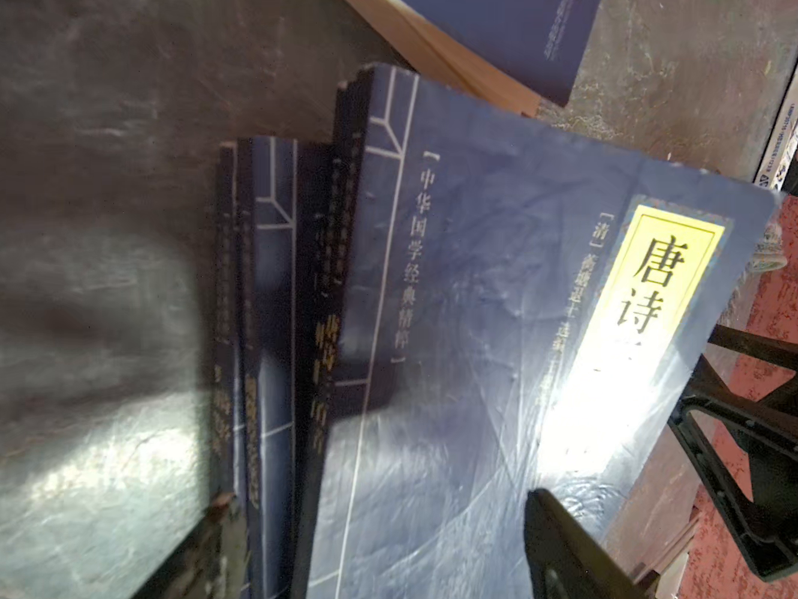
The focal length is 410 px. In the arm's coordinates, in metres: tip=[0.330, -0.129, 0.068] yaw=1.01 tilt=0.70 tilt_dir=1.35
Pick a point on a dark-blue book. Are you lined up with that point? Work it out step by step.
Dark-blue book: at (547, 259)
Where the gripper would land, going straight down: (363, 489)
Gap right in the image ≈ 0.051 m
Gap up in the image ≈ 0.050 m
Image right, in the arm's axes = (cos(yaw), sin(yaw)) = (cos(1.01), sin(1.01)) = (0.532, 0.847)
Image up, in the arm's axes = (-sin(yaw), cos(yaw)) = (-0.847, 0.532)
Move = gap right × image right + gap up × image up = 0.051 × (0.532, 0.847) + 0.050 × (-0.847, 0.532) = (-0.015, 0.070) m
Target = tip + move = (0.330, -0.129) + (-0.015, 0.070) = (0.315, -0.059) m
Length of the move = √((-0.015)² + 0.070²) = 0.072 m
Lined up (within 0.02 m)? 0.072 ≥ 0.02, so no
